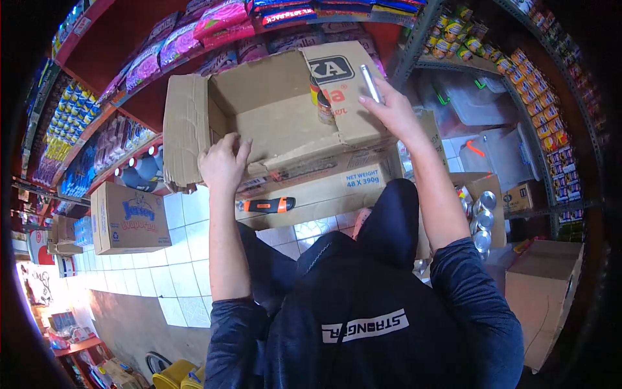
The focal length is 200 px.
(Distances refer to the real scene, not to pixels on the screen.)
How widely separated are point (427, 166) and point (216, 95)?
21.68 inches

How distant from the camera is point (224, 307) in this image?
0.852 feet

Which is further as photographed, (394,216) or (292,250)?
(292,250)

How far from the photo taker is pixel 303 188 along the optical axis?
1.854 feet

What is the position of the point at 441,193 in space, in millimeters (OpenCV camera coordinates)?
(196, -4, 260)

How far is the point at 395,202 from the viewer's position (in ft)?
1.719

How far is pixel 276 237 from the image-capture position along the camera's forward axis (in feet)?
2.958

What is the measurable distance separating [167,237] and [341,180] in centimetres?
99.5

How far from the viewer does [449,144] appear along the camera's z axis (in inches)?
38.00

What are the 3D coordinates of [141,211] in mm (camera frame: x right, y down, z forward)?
(-881, 79, 729)

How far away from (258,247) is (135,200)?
0.760m

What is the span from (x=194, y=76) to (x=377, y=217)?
0.651 m

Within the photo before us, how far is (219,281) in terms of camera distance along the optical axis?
0.290m

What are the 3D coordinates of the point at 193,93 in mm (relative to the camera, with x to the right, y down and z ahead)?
(-284, -241, 360)

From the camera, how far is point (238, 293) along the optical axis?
0.969 feet

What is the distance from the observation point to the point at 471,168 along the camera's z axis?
0.800 meters

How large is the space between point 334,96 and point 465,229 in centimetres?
36.3

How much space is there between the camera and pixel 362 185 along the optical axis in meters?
0.549

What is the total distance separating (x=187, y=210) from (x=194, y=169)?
0.784 m
